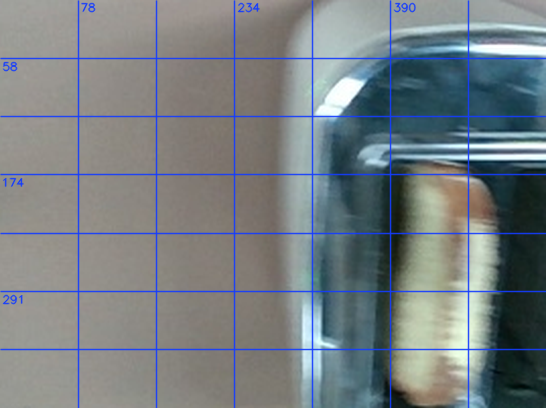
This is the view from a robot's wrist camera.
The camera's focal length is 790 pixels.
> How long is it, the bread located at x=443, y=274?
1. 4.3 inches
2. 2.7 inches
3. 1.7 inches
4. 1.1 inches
1
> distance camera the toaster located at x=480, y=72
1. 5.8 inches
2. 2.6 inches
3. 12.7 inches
3
